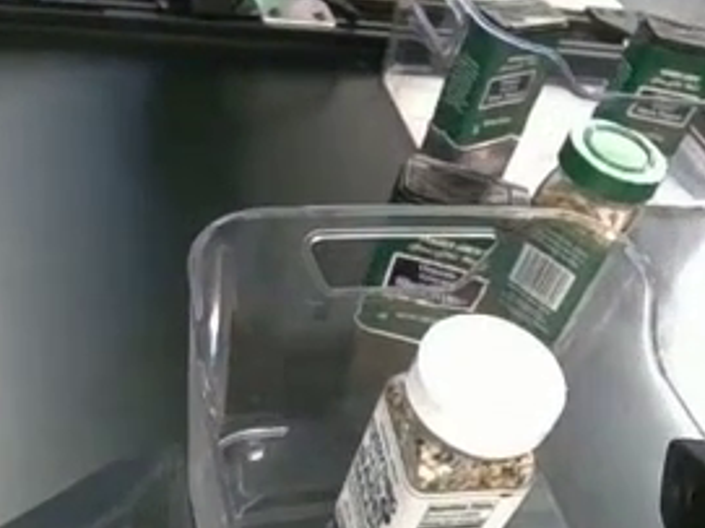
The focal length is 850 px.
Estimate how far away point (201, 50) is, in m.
0.546
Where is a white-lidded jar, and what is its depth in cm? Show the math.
Location: (438, 479)
Edges: (368, 432), (524, 497)
Size in pixels = √((524 - 368)² + (497 - 432)²) = 169 px
Physical size ≈ 5.3 cm
Depth = focal length · physical size / size in pixels = 850 · 5.3 / 169 = 26.7 cm
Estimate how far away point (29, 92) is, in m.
0.471
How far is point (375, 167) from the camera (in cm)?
50.3
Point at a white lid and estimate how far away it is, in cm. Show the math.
Location: (485, 375)
Edges: (416, 352), (555, 422)
Size in pixels = √((555 - 416)² + (422 - 352)²) = 156 px
Physical size ≈ 4.4 cm
Depth = focal length · physical size / size in pixels = 850 · 4.4 / 156 = 24.0 cm
